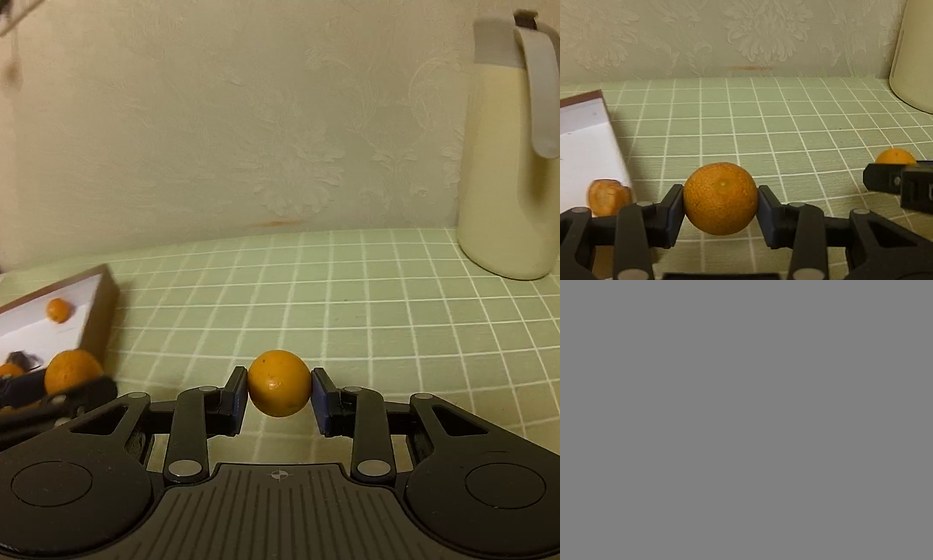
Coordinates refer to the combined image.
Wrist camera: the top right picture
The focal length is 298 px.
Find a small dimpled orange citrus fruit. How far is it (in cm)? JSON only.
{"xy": [721, 198], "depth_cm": 13.0}
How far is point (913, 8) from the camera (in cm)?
35.1
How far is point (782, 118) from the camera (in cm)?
36.2
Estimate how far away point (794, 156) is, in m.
0.305
